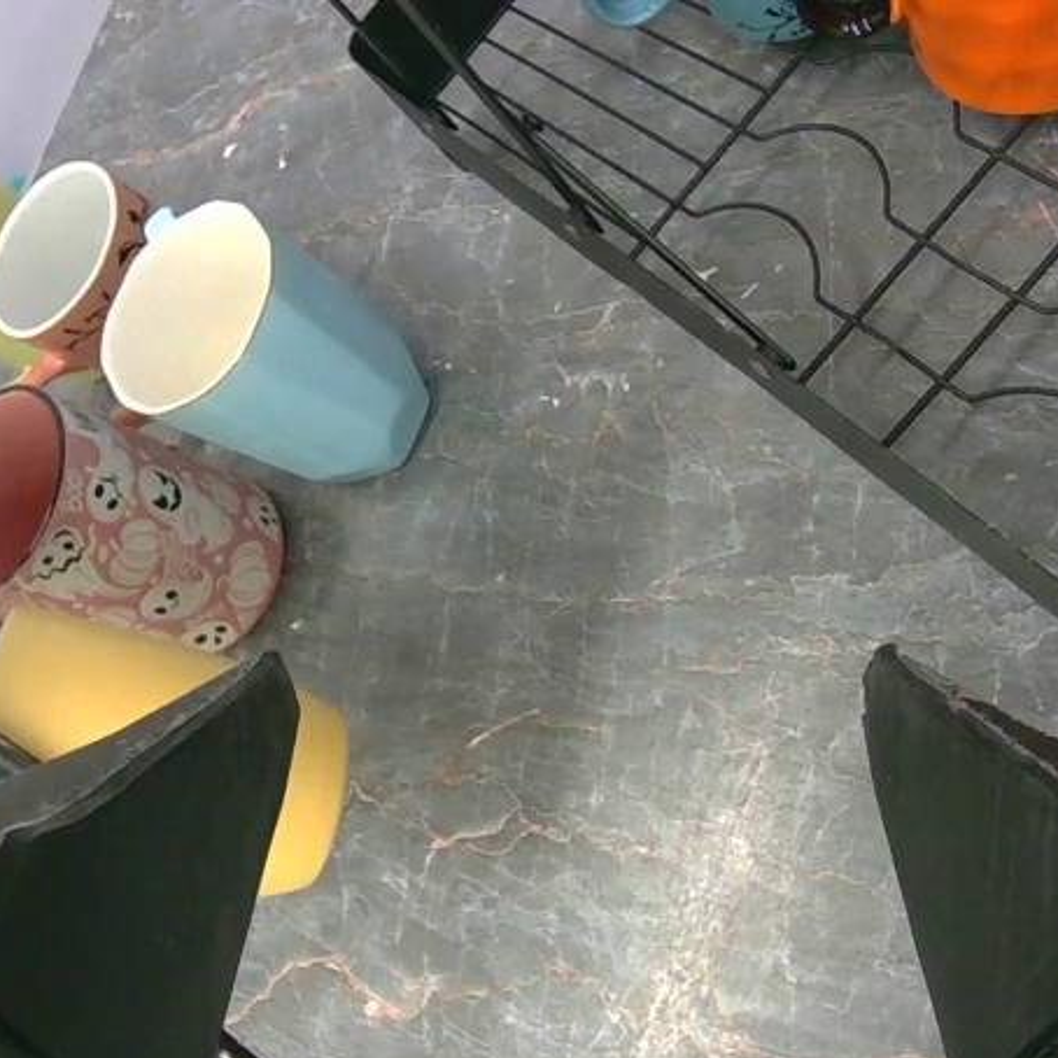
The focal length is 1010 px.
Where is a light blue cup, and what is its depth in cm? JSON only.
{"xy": [252, 355], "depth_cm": 33.8}
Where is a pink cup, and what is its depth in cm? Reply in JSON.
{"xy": [80, 523], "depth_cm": 36.1}
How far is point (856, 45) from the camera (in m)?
0.37
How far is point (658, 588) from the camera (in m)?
0.37
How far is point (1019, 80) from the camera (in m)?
0.31
